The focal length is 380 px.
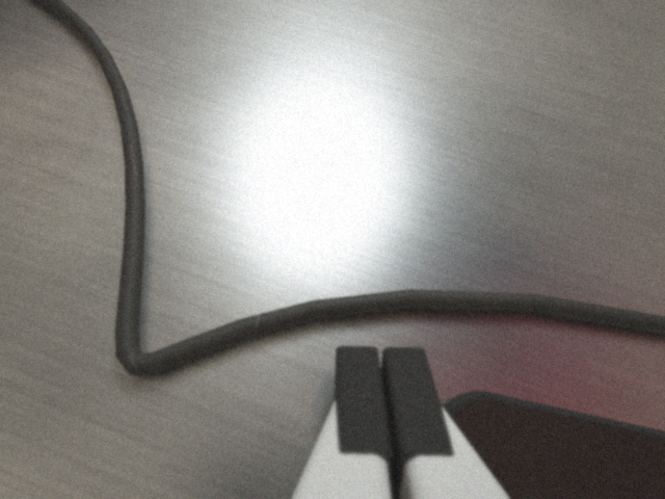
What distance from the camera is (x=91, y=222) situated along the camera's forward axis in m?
0.096

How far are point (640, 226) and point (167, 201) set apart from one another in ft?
0.462

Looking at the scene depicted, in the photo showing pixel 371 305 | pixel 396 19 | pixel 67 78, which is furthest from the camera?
pixel 396 19

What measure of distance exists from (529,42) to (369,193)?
11.9 cm

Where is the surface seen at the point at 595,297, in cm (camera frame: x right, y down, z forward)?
(7.1, 1.3, 10.4)

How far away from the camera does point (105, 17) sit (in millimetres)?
139

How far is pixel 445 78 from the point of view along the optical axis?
14.6 centimetres

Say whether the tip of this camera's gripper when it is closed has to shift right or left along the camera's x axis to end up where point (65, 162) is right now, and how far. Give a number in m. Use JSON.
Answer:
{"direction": "left", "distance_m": 0.082}

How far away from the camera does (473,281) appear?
102 millimetres

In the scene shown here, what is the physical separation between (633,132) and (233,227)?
0.150 meters

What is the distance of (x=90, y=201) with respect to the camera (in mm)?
99

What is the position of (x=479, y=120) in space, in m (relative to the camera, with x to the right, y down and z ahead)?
(0.052, -0.046, 0.136)

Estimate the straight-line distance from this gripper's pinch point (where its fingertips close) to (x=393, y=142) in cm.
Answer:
7.6

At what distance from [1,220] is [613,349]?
15.4 centimetres

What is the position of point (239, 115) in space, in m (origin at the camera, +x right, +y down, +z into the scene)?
(-0.030, -0.042, 0.122)

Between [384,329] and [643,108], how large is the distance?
14.7 centimetres

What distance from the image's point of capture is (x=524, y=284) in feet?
0.338

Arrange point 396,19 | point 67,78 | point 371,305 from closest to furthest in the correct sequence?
1. point 371,305
2. point 67,78
3. point 396,19

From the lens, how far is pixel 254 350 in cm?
8.5

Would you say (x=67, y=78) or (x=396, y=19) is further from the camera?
(x=396, y=19)

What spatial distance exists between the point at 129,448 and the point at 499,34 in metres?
0.196

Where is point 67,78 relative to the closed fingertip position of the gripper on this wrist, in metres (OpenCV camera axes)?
(-0.093, -0.079, 0.042)

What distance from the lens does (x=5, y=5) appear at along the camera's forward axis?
13.5 cm

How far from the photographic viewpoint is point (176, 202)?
0.336 ft

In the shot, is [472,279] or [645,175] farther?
[645,175]
